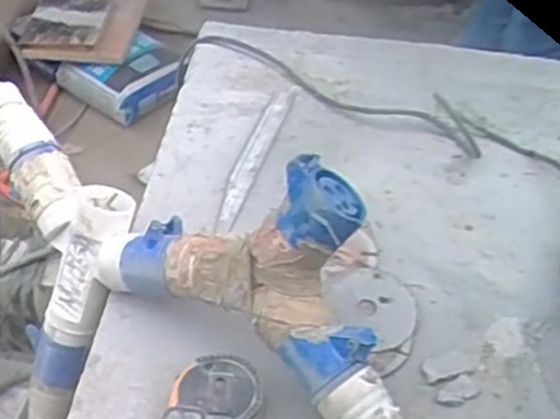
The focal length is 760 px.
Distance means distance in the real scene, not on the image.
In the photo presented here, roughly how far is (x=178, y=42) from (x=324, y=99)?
1.235 m

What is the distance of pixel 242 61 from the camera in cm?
86.4

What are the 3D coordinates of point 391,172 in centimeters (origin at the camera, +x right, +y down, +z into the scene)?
(10.9, -3.6, 74.1)

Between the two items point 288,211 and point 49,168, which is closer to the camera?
point 288,211

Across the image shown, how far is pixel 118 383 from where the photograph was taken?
0.589 metres

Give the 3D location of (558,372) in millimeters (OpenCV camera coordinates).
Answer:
(217, 128, 587)

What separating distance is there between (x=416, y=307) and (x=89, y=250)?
0.911ft

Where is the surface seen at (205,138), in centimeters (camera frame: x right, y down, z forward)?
(-7.7, -7.4, 79.0)

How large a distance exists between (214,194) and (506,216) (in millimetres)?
279

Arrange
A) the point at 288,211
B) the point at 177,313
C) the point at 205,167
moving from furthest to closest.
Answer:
the point at 205,167, the point at 177,313, the point at 288,211

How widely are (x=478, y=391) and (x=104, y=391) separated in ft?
0.933

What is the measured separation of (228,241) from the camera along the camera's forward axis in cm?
55.7

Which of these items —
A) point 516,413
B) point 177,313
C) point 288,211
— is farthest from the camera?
point 177,313

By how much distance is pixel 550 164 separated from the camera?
0.766 metres

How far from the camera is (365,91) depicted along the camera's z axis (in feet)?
2.666

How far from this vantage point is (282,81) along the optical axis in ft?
2.772

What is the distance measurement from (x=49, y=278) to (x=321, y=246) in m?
0.896

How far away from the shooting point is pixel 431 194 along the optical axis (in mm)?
720

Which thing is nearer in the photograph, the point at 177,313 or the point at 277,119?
the point at 177,313

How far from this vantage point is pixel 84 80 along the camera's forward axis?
1.818m

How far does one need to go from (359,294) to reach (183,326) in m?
0.147

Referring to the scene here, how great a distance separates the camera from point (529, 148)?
0.783 m
